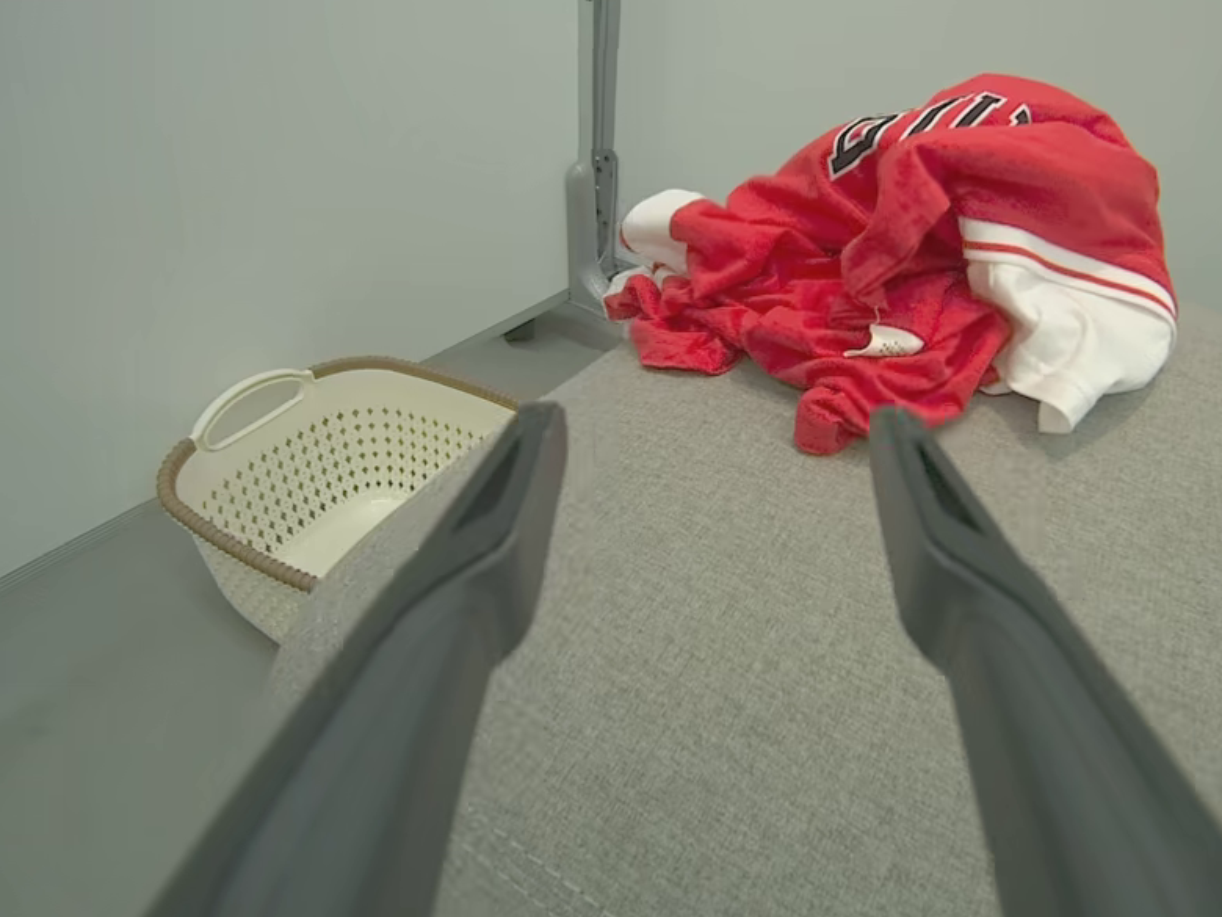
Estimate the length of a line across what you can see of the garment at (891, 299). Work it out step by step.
Real size ~ 23.3 cm
Edge pixels: (696, 369), (1155, 206)
Apparent size = sqrt((1155 - 696)**2 + (369 - 206)**2) = 487 px
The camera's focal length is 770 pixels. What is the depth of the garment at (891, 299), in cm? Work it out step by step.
Depth = focal length * real size / apparent size = 770 * 23.3 / 487 = 36.8 cm
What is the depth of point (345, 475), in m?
0.745
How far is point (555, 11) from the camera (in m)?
0.830
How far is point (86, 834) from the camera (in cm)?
49.7
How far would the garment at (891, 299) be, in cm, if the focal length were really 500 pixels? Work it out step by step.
Depth = focal length * real size / apparent size = 500 * 23.3 / 487 = 23.9 cm
